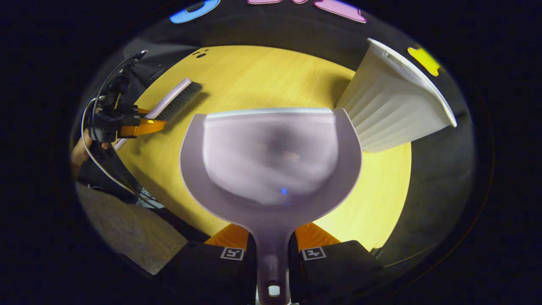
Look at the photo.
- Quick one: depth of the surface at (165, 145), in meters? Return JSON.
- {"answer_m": 0.28}
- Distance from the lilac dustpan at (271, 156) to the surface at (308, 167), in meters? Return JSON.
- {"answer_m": 0.05}
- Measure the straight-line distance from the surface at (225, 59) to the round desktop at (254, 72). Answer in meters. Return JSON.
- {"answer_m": 0.18}
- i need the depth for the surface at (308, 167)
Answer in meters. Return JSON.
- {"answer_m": 0.16}
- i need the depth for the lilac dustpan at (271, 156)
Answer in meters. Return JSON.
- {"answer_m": 0.16}
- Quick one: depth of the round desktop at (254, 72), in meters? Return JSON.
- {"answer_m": 0.34}
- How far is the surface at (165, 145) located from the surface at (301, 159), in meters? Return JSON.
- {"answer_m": 0.34}
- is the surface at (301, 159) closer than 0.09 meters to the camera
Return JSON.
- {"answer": false}
